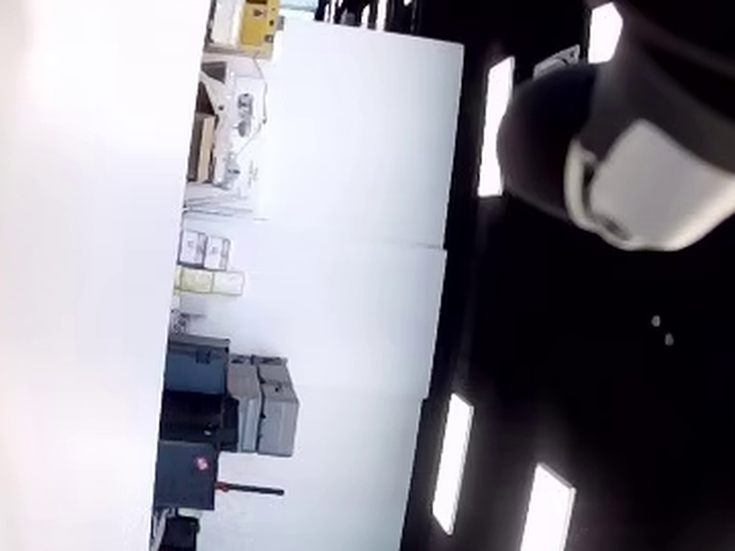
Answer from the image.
> Depth of the spot at <399, 356> from the viewer? I need it in feet.
11.8 ft.
> Depth of the spot at <433, 317> from the viewer? I need it in feet.
11.8 ft.
> How far is the spot at <270, 274> from the spot at <399, 356>? I need it in feet.
2.1 ft.
> Has the spot at <270, 274> got more than 6.5 ft of space between it and the camera?
Yes.
> What is the distance between the camera and the spot at <307, 358>? I need it in feet.
11.6 ft.
> Can you tell how far the spot at <243, 119> is from the camera? I need it in feet.
11.1 ft.
> Depth to the spot at <366, 507>, please. I need it in feet.
12.0 ft.
> Let me know the depth of the spot at <362, 264>. I need it in feet.
11.6 ft.
